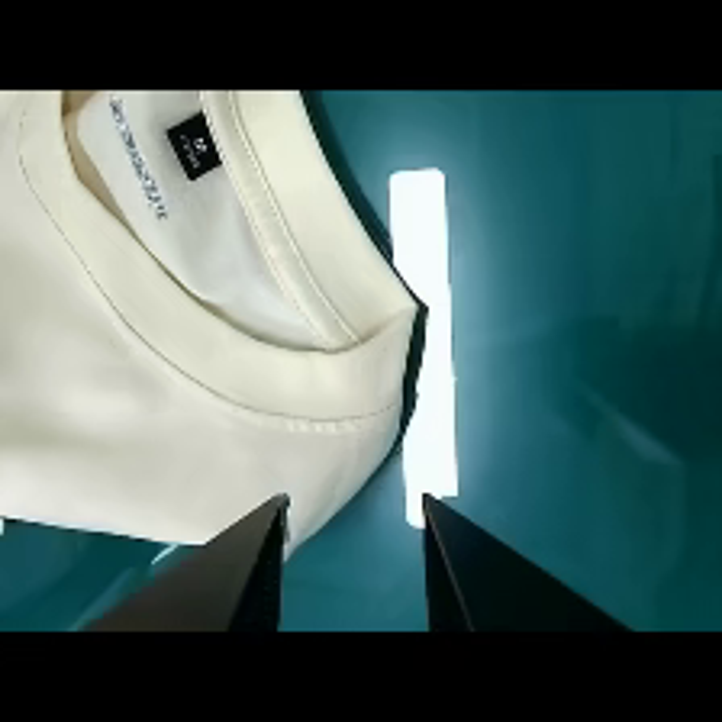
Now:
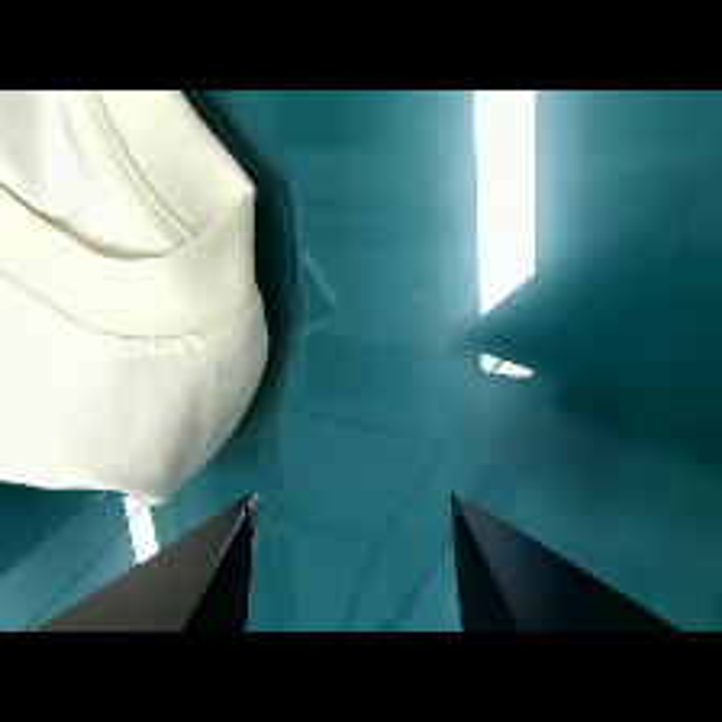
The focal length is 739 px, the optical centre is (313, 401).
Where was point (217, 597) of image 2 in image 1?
on the gripper
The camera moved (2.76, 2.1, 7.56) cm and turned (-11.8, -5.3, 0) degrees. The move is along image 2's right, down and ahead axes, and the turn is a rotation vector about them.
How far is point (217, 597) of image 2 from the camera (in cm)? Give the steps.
Match in image 1: it moves with the camera, so can't triangulate
Estimated depth ~ 13.5 cm
